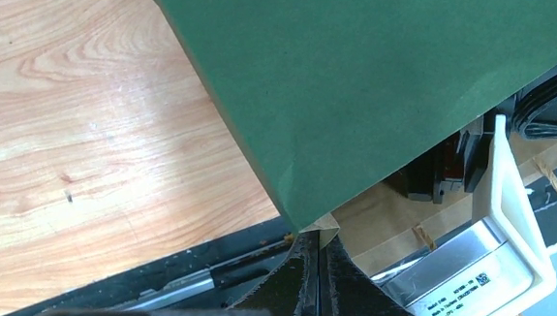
> Given the surface at (434, 299) and the surface at (13, 138), return the one closer to the camera.
the surface at (434, 299)
> How far away from the viewer does the surface at (161, 15) sit in cm?
about 31.6 cm
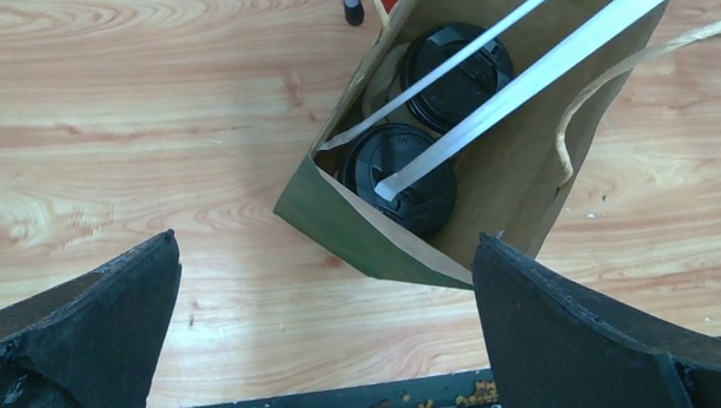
> Given the surface at (395, 110) and the surface at (189, 212), return the one closer to the camera.
the surface at (395, 110)
> How far away from the viewer does the surface at (667, 392) sit in cm?
about 6.8 cm
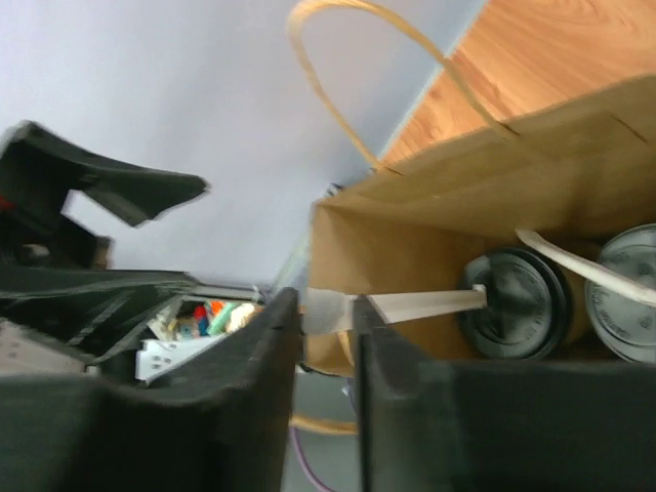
> Given the surface at (91, 69) and the surface at (247, 117), return the one closer to the camera.
the surface at (91, 69)
> How far away from the viewer does the surface at (224, 108) sit in cm?
about 63.8 cm
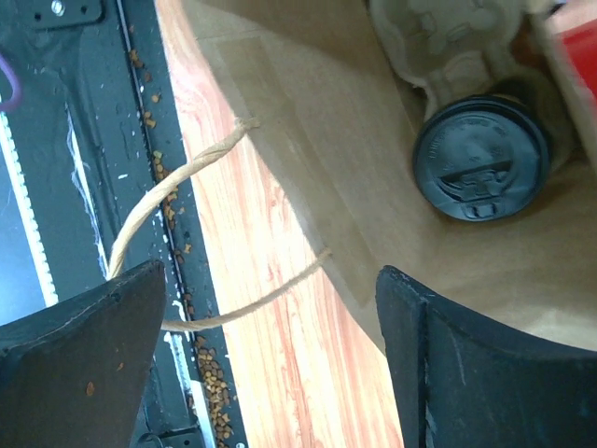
> Given the surface at (230, 82) and the surface at (308, 330), return the one closer to the camera.
the surface at (230, 82)
> How far away from the viewer does the surface at (288, 175) sit in cm?
about 20.4 cm
